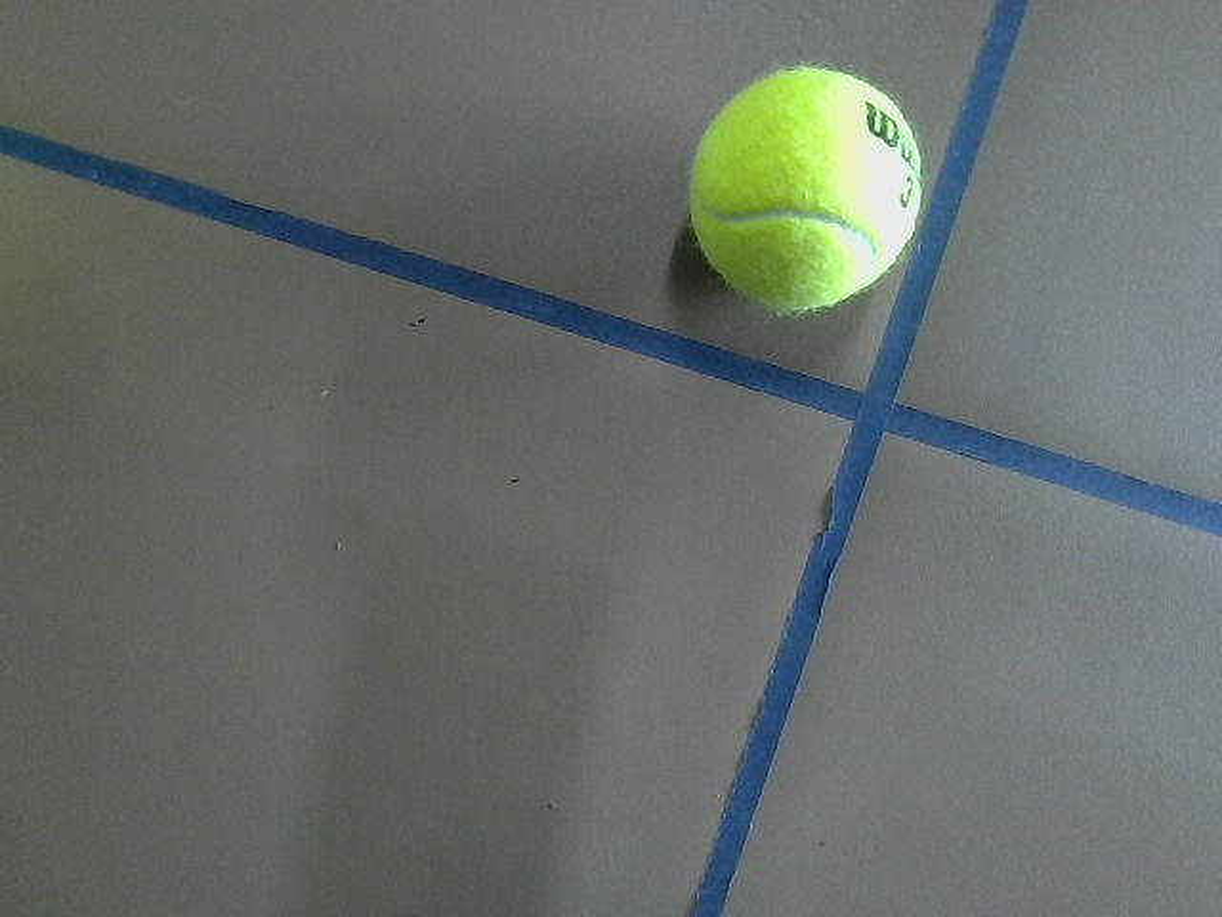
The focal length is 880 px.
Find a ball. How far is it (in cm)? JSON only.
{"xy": [808, 161], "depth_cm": 23.8}
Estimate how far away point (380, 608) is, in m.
0.314
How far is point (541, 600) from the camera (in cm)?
31.0
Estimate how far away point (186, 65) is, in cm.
31.5
